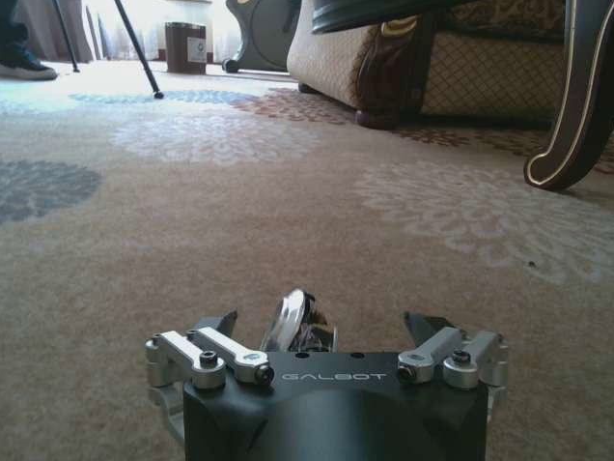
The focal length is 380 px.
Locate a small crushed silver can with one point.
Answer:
(293, 323)

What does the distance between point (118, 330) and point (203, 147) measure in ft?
1.750

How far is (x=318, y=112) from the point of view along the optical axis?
1.251 metres

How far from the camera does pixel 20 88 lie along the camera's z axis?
1241mm

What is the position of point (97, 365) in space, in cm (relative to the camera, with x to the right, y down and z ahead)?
(-13.5, 8.7, 23.9)

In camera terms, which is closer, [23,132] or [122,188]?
[122,188]

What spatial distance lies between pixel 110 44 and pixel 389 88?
271.0 centimetres

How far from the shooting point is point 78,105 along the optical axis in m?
1.051

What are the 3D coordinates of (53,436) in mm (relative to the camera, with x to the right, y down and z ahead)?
(-133, 108, 194)

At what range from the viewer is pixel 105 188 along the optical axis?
1.670 feet

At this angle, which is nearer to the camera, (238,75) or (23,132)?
(23,132)

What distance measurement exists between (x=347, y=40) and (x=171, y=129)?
56.8 centimetres

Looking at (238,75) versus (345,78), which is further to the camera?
(238,75)

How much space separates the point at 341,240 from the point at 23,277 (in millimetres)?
302

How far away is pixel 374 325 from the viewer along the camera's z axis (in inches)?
11.72

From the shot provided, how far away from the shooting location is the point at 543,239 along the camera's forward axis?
1.549ft

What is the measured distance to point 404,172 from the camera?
2.274 ft

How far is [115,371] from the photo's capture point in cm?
23.6
